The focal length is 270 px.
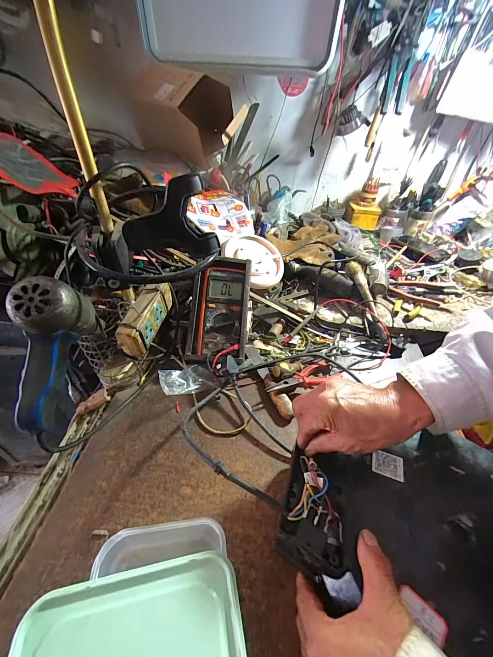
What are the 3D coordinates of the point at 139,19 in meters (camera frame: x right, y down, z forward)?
(-0.267, -0.773, 0.681)

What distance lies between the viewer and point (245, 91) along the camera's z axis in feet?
2.311

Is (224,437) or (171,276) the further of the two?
(224,437)

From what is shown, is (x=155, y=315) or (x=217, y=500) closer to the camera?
(x=217, y=500)

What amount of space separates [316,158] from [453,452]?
33.53 inches

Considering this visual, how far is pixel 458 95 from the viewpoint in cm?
70.1

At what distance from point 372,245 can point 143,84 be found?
0.764 meters

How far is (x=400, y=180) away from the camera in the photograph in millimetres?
888

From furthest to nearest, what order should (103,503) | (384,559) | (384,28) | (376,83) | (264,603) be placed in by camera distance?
(376,83), (384,28), (103,503), (264,603), (384,559)

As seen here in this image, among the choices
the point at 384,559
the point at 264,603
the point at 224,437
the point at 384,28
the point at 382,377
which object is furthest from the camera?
the point at 384,28

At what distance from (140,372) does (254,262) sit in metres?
0.339

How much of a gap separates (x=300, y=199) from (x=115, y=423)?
85.6 cm

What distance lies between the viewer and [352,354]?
56.2 cm

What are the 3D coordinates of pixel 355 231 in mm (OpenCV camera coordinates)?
(325, -291, 810)

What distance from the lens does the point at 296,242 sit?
0.773 meters

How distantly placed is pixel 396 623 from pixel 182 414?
1.083 feet

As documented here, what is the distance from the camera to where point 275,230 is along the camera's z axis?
73.2 centimetres

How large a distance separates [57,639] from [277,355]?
43.4 cm

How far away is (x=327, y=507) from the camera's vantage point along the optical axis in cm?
29.3

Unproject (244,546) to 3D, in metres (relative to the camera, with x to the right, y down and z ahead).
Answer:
(-0.002, 0.255, 0.319)

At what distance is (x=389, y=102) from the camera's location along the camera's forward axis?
70.6 cm

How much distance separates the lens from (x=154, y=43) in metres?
0.731

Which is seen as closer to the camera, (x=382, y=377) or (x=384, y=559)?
(x=384, y=559)
